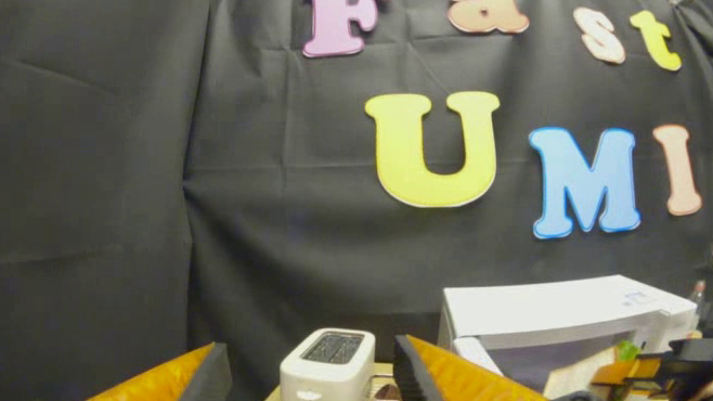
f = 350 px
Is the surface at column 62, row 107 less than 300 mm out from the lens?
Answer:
no
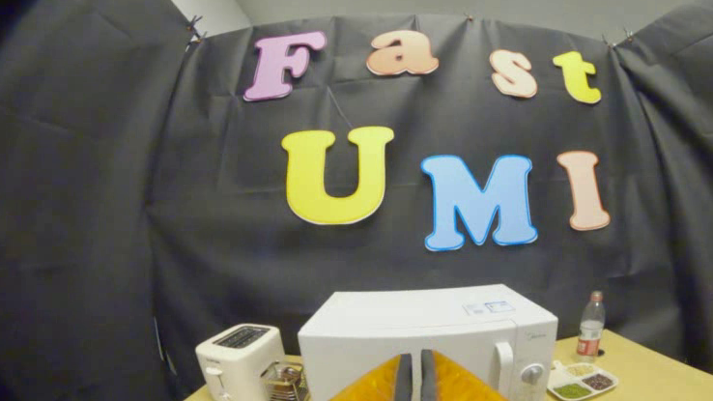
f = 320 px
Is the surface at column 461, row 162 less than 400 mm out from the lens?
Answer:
no
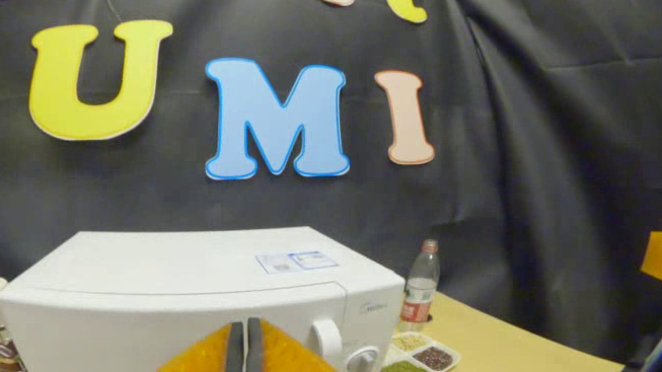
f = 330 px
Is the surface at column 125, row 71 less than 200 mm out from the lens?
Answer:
no
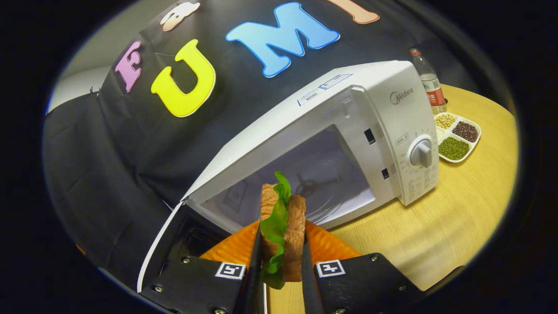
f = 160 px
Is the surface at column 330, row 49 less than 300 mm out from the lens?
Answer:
no
